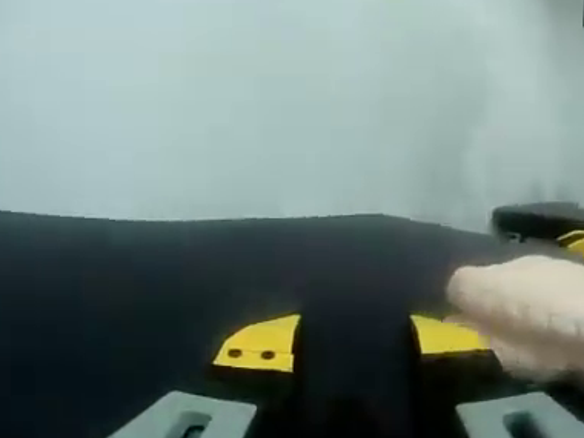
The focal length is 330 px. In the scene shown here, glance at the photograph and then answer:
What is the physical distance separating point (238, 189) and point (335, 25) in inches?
15.81

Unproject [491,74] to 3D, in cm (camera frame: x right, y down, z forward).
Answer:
(61.3, -44.9, 80.8)

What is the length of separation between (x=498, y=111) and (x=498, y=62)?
0.170 metres

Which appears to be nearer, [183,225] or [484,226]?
[183,225]

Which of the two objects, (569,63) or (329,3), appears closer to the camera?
(329,3)

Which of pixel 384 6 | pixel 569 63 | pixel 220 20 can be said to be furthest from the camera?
pixel 569 63

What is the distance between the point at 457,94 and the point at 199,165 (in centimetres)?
70.7

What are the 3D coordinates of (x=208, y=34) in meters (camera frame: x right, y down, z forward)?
(-0.169, -0.322, 0.512)

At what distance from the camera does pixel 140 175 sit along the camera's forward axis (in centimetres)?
52.4

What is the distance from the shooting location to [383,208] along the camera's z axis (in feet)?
2.523

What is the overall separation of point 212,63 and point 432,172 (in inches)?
24.27

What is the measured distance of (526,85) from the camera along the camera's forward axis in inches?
34.90

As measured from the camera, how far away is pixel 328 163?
680 mm

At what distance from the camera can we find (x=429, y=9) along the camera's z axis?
0.674 meters

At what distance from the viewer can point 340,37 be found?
0.616 meters

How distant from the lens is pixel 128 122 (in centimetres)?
49.1

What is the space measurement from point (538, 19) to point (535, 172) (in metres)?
0.631

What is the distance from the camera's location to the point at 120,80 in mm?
466

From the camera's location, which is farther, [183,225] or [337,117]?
[337,117]

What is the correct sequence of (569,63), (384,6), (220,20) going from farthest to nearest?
(569,63)
(384,6)
(220,20)

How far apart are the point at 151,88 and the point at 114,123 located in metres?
0.088

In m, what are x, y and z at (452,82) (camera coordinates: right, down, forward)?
(0.435, -0.376, 0.762)

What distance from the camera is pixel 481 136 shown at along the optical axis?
854 millimetres
